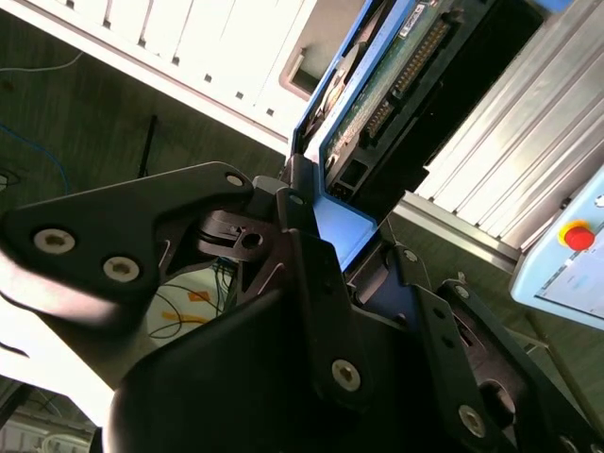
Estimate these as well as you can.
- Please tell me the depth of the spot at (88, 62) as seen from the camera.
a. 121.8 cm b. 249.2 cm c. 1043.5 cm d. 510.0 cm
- a. 121.8 cm
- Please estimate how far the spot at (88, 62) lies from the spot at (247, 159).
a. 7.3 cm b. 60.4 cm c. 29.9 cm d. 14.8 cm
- b. 60.4 cm
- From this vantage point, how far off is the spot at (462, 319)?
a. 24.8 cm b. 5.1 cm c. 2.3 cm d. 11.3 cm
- d. 11.3 cm
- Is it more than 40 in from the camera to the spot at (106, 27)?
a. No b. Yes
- a. No
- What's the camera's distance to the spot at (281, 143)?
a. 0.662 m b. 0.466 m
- b. 0.466 m
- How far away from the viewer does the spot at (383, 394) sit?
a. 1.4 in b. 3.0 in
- b. 3.0 in
